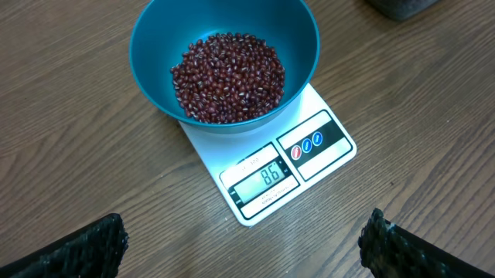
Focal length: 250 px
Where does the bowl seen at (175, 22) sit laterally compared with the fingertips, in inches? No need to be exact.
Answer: 3 inches left
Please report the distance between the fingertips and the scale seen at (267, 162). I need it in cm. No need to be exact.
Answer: 17 centimetres
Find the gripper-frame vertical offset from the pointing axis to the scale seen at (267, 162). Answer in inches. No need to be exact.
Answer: 3 inches down
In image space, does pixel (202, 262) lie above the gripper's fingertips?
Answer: no
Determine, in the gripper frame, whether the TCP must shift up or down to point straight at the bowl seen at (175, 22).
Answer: up
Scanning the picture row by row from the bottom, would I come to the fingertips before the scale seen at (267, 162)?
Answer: yes
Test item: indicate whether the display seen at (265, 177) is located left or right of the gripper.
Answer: right
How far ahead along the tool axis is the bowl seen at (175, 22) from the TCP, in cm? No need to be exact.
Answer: 22 centimetres
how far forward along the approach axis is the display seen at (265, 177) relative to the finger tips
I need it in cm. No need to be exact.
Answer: 15 centimetres
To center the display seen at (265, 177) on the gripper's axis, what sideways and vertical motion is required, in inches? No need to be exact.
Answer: 1 inch right, 3 inches down
